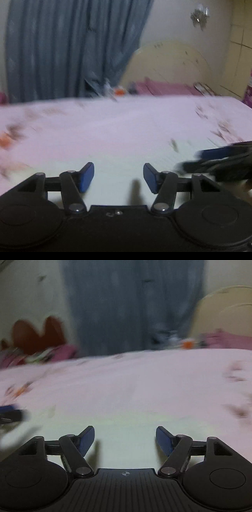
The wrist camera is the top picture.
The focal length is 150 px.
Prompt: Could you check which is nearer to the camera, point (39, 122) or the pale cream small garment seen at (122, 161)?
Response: the pale cream small garment seen at (122, 161)

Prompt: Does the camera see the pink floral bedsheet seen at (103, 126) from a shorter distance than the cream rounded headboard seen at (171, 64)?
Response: yes

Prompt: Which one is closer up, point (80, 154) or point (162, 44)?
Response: point (80, 154)

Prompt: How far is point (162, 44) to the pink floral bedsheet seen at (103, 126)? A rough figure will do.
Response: 1572 mm

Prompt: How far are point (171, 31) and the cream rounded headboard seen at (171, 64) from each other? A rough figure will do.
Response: 421 mm

